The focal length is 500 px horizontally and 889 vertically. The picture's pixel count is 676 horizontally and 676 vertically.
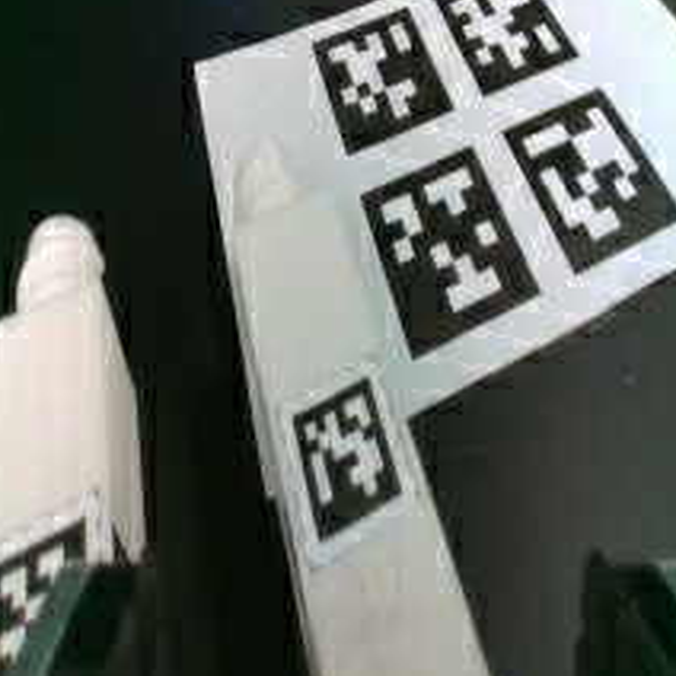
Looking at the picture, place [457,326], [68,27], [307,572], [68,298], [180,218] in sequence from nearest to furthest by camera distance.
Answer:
[307,572]
[68,298]
[457,326]
[180,218]
[68,27]

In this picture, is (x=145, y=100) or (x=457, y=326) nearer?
(x=457, y=326)

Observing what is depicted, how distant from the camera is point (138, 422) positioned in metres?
0.15

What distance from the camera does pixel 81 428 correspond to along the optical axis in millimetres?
118

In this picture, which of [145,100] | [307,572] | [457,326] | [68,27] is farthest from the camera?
[68,27]

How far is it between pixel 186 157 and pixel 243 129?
0.02 meters

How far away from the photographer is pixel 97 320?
5.13 inches

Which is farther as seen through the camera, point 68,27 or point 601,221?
point 68,27

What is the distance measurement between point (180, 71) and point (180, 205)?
0.05 metres

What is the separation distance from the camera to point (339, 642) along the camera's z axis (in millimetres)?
97

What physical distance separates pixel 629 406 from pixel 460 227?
62 mm

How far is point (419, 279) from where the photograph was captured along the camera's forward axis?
17.3 cm

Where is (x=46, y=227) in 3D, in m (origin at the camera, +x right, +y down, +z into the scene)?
(-0.086, -0.018, 0.150)

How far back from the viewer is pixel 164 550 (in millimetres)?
138

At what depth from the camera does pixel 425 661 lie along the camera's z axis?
9.5cm

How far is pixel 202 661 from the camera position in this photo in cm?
12.7

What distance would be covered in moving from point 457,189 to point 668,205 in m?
0.07

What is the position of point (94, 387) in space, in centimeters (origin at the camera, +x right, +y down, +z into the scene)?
(-5.9, 0.7, 12.2)

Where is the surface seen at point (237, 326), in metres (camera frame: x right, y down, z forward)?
(-0.033, -0.002, 0.167)

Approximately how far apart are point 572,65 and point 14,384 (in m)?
0.21

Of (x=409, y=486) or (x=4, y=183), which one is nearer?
(x=409, y=486)

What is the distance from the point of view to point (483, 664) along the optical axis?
95 millimetres

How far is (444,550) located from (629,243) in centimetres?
11.6
